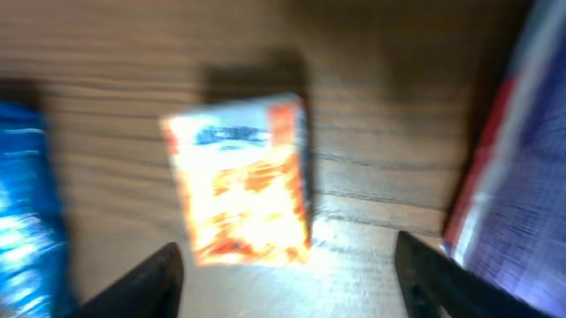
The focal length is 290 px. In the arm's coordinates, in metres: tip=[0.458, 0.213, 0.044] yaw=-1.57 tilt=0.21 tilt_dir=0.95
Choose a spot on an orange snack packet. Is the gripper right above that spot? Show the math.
Orange snack packet: pixel (243, 180)
Going straight down, the gripper lands at: (290, 225)
Error right in the picture ≈ -0.018 m
Error up in the picture ≈ 0.019 m
Picture right, in the arm's axes = (cos(yaw), sin(yaw)) = (cos(-1.57), sin(-1.57)) = (0.001, -1.000)
Picture up, in the arm's axes = (-sin(yaw), cos(yaw)) = (1.000, 0.001)
Move = error right * picture right + error up * picture up = -0.018 * (0.001, -1.000) + 0.019 * (1.000, 0.001) = (0.019, 0.018) m
Target = tip + move = (0.458, 0.213) + (0.019, 0.018) = (0.477, 0.231) m
Distance to move = sqrt(0.019^2 + 0.018^2) = 0.026 m
Lined up (within 0.02 m)? 0.026 >= 0.02, so no
